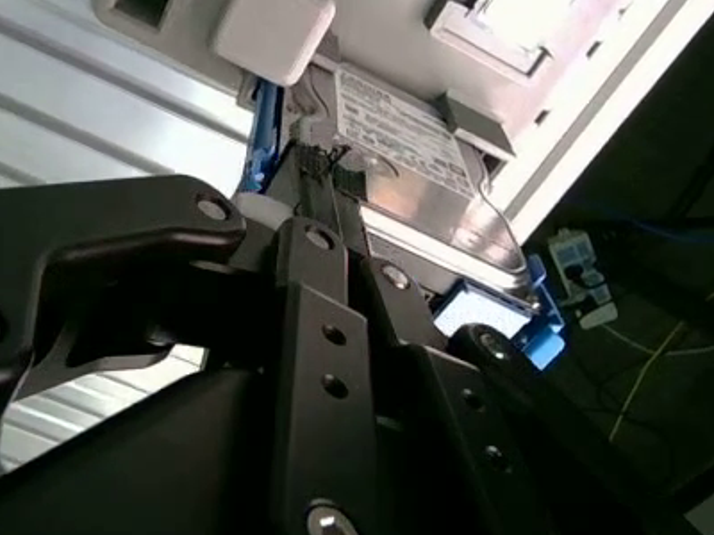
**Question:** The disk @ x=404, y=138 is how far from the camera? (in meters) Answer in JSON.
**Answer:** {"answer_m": 0.285}

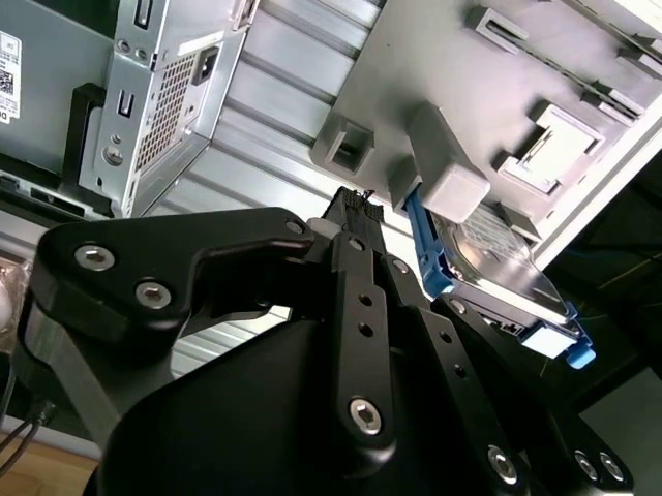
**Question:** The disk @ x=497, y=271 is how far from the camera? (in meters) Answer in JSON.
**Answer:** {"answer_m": 0.255}

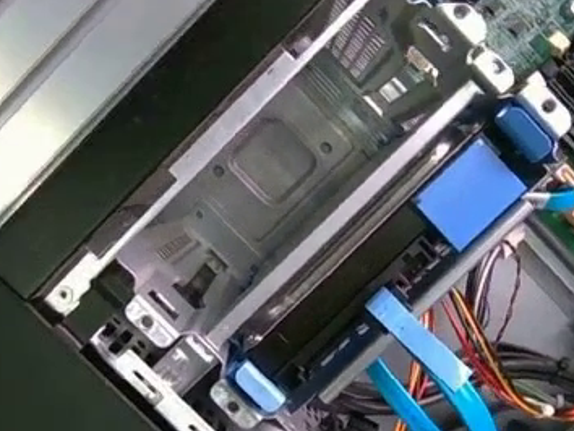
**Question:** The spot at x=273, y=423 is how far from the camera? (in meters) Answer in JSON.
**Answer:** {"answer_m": 0.202}

